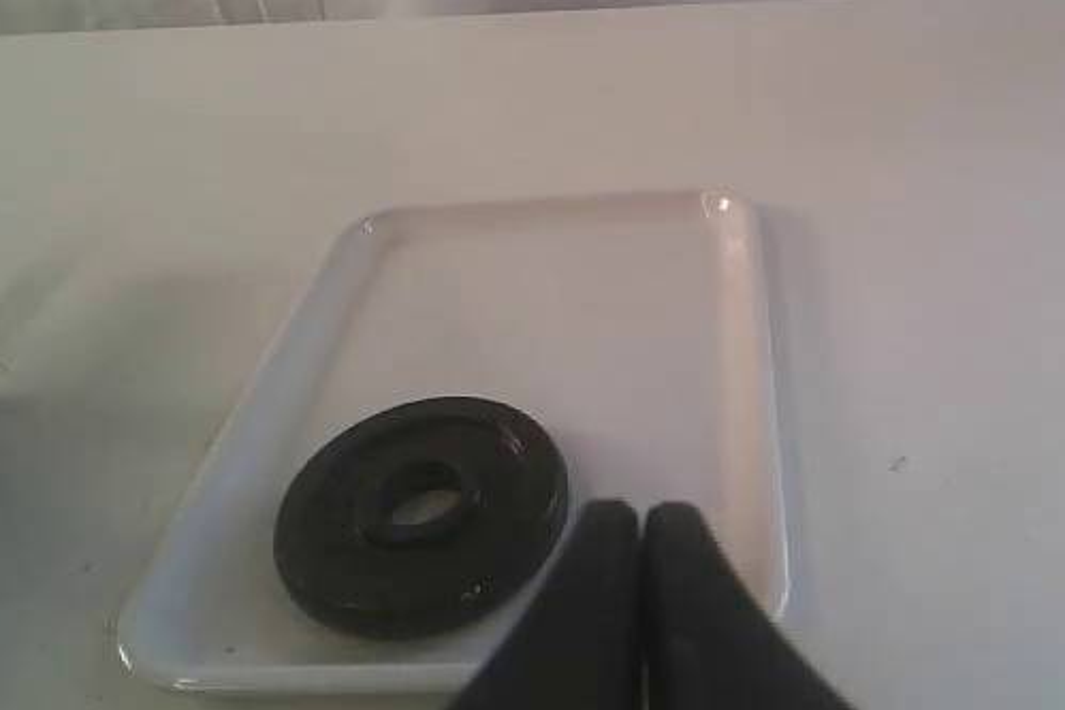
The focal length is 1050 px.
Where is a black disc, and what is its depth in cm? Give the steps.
Position in the image: (378, 572)
Edges: (286, 586), (557, 450)
Size in pixels = √((557 − 286)² + (586 − 450)²) = 303 px
Physical size ≈ 9.0 cm
Distance from the camera = focal length × physical size / size in pixels = 1050 × 9.0 / 303 = 31.2 cm
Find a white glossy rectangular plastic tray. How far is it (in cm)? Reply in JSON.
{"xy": [611, 316], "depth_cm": 41.4}
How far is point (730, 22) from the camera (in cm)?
61.8
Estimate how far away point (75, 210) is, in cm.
53.4
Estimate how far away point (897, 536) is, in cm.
31.6
